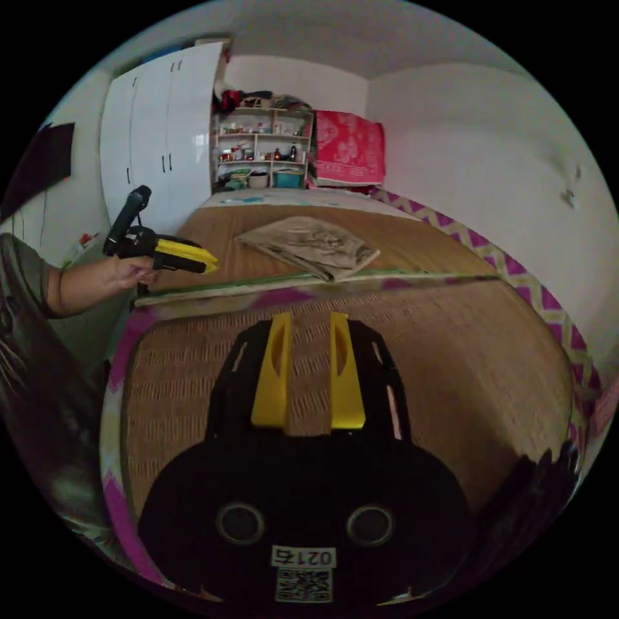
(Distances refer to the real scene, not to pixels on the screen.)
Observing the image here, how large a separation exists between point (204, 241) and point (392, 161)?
2.419 m

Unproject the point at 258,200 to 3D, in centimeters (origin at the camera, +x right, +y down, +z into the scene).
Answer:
(-44.3, -95.6, 134.1)

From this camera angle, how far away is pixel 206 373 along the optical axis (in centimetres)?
27.4

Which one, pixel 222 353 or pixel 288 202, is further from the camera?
pixel 288 202

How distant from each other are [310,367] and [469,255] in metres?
1.536

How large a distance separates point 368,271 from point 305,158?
7.833 feet

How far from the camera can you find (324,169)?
1869 mm

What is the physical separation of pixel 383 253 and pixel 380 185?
2.064 m

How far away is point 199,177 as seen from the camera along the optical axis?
1.430 meters

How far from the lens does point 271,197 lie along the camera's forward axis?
148.7 cm

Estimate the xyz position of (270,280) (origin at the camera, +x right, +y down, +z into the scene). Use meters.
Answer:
(-0.109, -0.092, 0.479)

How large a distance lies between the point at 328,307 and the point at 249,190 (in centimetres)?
218.3

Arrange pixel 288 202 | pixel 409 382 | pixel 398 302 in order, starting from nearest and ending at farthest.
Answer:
1. pixel 409 382
2. pixel 398 302
3. pixel 288 202

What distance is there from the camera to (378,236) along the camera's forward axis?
0.916 m

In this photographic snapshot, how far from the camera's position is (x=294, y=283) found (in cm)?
48.3

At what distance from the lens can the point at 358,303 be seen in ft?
1.590

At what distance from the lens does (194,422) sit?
0.213 meters

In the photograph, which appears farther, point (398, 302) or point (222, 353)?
point (398, 302)

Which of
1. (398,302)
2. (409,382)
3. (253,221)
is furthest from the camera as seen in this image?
(253,221)

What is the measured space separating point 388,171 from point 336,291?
2.412m

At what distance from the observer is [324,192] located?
1976 mm

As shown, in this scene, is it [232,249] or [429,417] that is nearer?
[429,417]

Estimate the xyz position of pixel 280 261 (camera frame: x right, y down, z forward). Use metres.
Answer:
(-0.098, -0.171, 0.572)
